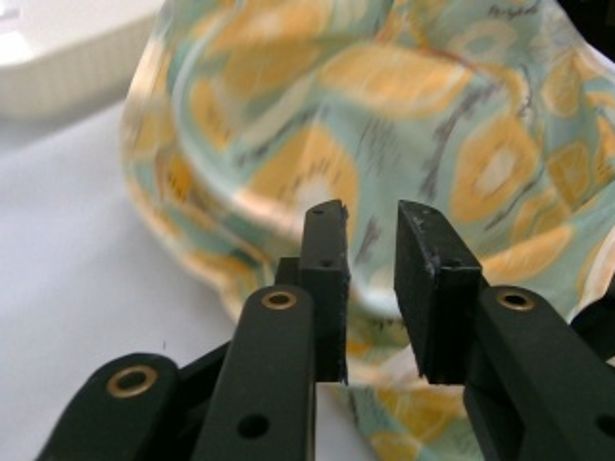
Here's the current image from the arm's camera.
(1) Depth ordering question: pixel x=154, y=319 in front of pixel x=533, y=310 relative to the camera?
Solution: no
(2) Depth ordering question: pixel x=16, y=398 in front of pixel x=612, y=344 relative to the camera?
Solution: yes
(3) Depth ordering question: pixel x=50, y=43 in front of pixel x=64, y=383 relative to the camera?
Solution: no
(4) What distance is pixel x=196, y=356 from the camera at?
Solution: 18.3 centimeters
(5) I'd like to know the distance between pixel x=50, y=43 and pixel x=16, y=398.
Solution: 19.4 centimeters
(6) Let me check the distance from pixel x=612, y=344 to pixel x=64, y=383.
Solution: 38.2 centimeters
(7) Any idea how far pixel x=196, y=356 is from pixel x=533, y=310?
Solution: 15.2 centimeters
